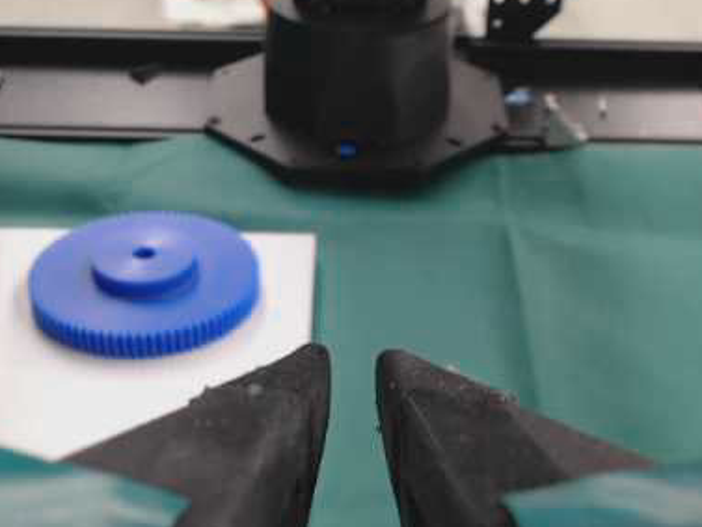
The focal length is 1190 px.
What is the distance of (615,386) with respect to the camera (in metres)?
0.60

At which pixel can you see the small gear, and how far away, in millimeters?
(144, 282), 609 millimeters

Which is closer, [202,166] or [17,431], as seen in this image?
[17,431]

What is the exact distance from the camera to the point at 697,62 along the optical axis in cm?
97.4

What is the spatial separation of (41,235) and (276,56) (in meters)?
0.21

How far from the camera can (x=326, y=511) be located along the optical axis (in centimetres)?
51.4

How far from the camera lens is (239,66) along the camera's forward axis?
0.90m

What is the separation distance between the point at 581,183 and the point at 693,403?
22.3 centimetres

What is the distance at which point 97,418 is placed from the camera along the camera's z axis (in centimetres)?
55.7

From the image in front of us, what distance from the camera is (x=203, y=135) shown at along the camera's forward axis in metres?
0.81

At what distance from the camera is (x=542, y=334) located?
640 millimetres

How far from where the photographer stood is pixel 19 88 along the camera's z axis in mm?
911

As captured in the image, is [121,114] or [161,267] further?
[121,114]

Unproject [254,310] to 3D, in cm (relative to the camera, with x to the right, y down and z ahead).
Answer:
(-5.2, 2.5, 64.1)

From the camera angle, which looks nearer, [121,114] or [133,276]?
[133,276]

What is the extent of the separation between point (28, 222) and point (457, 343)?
280 mm

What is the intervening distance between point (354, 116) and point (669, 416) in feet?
0.99

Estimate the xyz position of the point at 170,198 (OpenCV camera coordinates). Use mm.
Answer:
(-114, -41, 746)
